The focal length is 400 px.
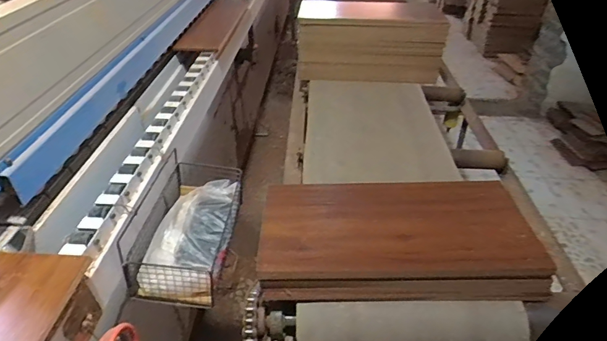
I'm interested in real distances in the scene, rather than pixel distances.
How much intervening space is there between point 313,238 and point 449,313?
0.273 meters

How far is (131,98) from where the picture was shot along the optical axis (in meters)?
0.845

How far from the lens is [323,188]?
86.0 centimetres

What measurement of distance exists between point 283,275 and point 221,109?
1105 mm

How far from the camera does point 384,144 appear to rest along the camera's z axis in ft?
3.993

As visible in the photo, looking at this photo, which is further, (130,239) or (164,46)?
(164,46)

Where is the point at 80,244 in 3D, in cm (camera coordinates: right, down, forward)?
(-29.3, 9.8, 52.1)

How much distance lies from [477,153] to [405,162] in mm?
201

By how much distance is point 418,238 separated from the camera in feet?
2.365

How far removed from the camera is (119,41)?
0.820 meters

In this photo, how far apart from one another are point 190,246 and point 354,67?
113.3 centimetres

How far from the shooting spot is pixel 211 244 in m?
0.707

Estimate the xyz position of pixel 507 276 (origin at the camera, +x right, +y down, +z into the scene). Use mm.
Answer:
(349, 181, 678)

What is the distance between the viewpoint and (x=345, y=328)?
69.0 cm

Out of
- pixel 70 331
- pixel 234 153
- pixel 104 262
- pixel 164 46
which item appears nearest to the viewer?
pixel 70 331

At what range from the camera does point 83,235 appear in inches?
20.80

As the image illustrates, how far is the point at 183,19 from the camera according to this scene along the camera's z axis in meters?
1.213

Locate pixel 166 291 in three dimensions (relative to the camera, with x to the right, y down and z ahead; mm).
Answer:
(-216, 190, 625)

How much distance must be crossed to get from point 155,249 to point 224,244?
118 millimetres

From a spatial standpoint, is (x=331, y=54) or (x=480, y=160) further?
(x=331, y=54)

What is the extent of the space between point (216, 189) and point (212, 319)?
0.877 metres

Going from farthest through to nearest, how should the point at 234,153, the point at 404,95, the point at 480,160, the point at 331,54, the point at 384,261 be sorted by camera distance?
the point at 234,153, the point at 331,54, the point at 404,95, the point at 480,160, the point at 384,261

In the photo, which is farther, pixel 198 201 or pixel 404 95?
pixel 404 95
